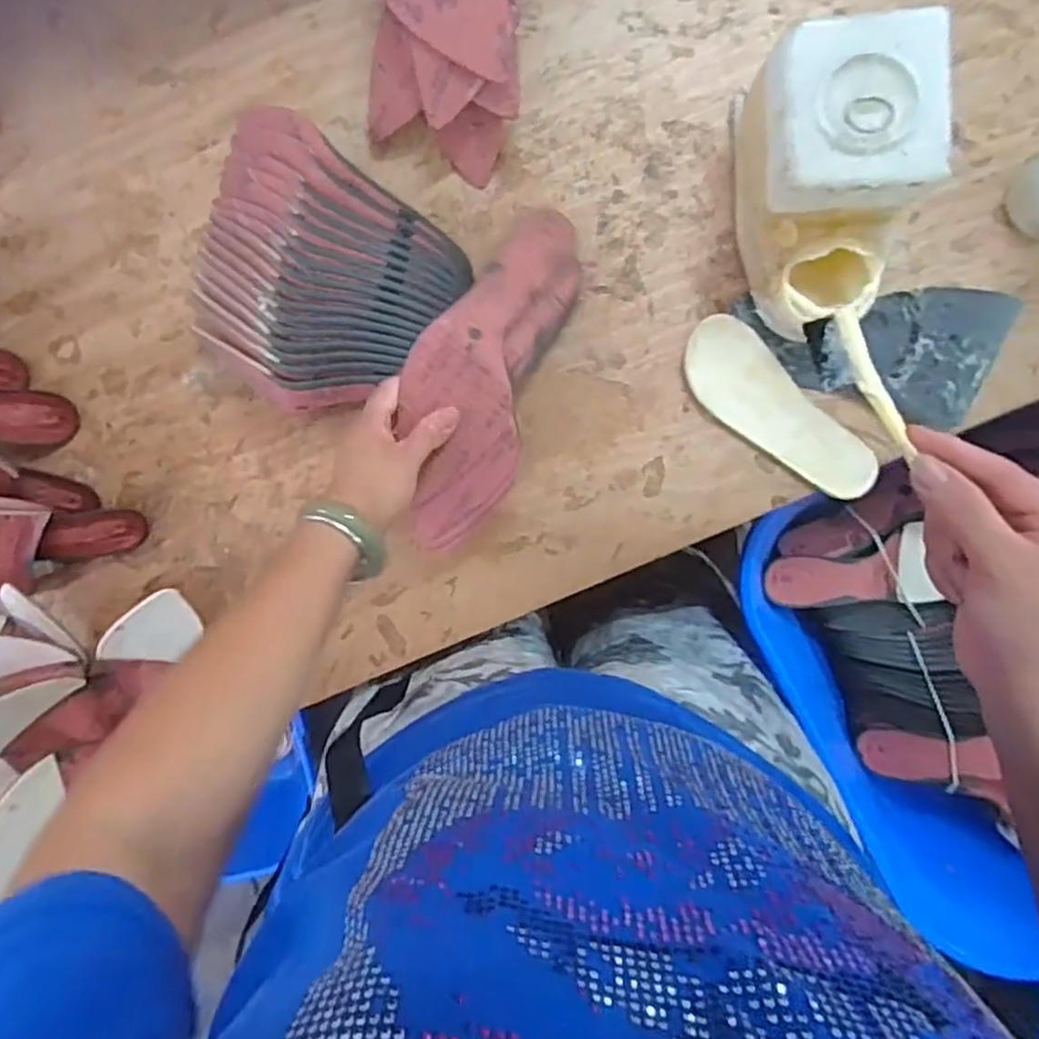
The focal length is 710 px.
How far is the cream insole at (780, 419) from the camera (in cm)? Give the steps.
Edge pixels: (694, 328), (860, 497)
Physical size ~ 19.3 cm
Size in pixels = sqrt((860 - 694)**2 + (497 - 328)**2) = 237 px
Distance from the camera = focal length * physical size / size in pixels = 710 * 19.3 / 237 = 57.8 cm
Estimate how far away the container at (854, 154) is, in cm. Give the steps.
Edge pixels: (801, 23), (801, 339)
Physical size ~ 23.1 cm
Size in pixels = 339 - 23 = 316 px
Distance from the camera = focal length * physical size / size in pixels = 710 * 23.1 / 316 = 51.9 cm
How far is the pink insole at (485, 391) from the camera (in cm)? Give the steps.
Edge pixels: (547, 211), (427, 548)
Physical size ~ 28.5 cm
Size in pixels = sqrt((547 - 427)**2 + (548 - 211)**2) = 358 px
Distance from the camera = focal length * physical size / size in pixels = 710 * 28.5 / 358 = 56.5 cm
